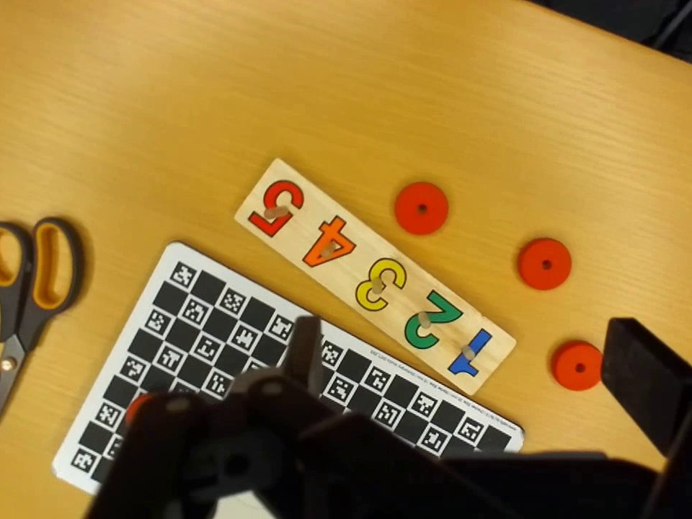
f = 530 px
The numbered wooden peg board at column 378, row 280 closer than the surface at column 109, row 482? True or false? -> false
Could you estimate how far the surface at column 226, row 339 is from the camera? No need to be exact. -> approximately 39 centimeters
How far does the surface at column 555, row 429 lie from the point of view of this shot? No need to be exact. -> approximately 39 centimeters
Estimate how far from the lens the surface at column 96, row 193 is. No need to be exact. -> approximately 39 centimeters
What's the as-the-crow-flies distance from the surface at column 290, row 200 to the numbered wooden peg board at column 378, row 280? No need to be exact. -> approximately 8 centimeters
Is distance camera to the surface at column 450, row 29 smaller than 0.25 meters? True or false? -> false
